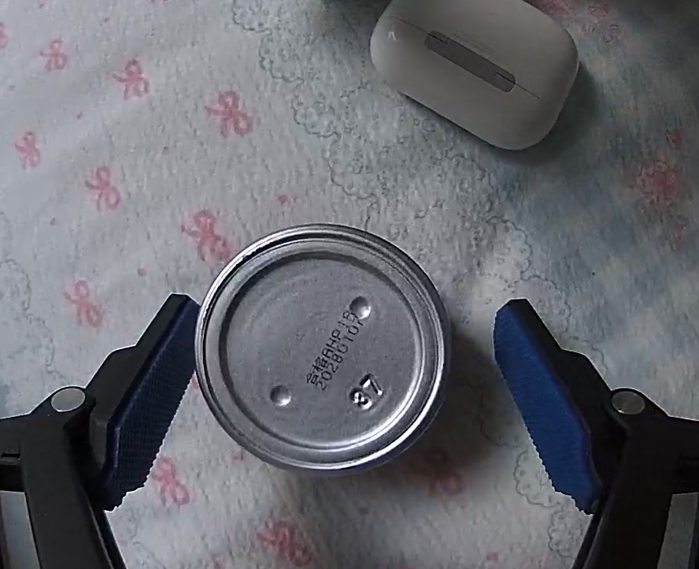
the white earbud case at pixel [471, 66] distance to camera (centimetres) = 10.6
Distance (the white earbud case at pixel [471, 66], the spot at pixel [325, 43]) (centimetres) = 4.4
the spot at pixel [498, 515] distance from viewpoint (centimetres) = 11.1
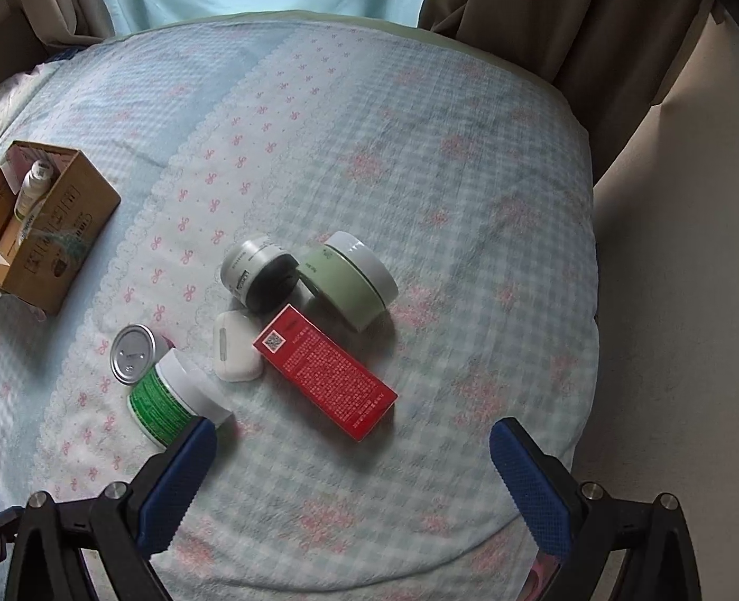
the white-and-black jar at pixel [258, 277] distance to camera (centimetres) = 22.6
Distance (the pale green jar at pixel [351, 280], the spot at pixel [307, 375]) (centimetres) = 7.1
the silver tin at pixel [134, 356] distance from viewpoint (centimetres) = 21.2
